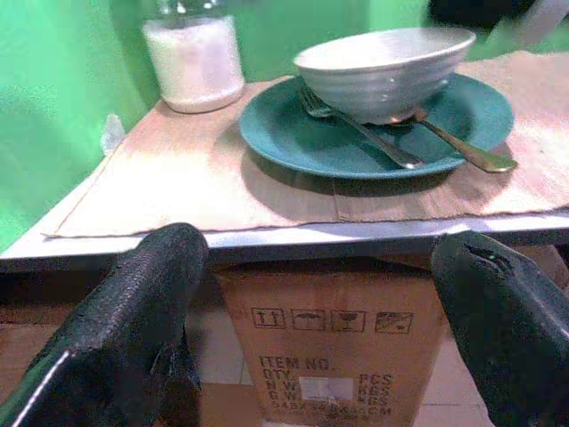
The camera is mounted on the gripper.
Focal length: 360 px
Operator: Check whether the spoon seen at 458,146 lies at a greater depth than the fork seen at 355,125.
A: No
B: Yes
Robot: A
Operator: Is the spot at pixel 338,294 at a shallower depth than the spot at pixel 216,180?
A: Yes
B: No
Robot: B
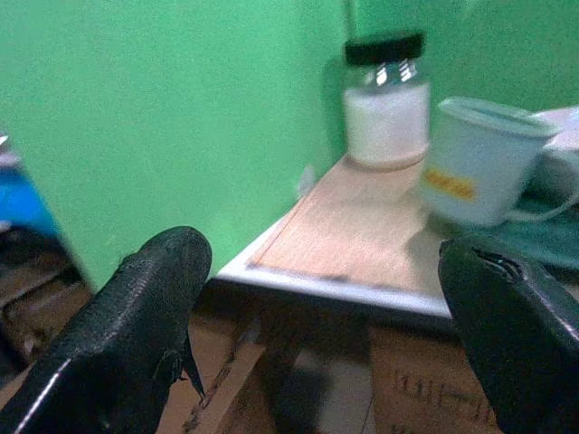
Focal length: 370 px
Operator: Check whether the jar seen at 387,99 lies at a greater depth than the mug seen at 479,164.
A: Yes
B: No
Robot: A
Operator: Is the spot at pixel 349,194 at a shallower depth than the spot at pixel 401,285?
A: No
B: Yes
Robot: A
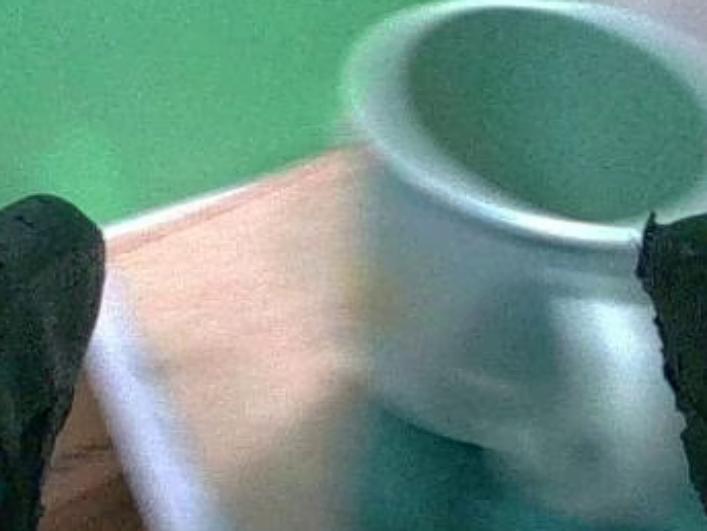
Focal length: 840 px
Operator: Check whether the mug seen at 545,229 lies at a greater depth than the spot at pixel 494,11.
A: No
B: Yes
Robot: A
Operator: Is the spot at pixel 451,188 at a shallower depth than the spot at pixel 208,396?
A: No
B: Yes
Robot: B
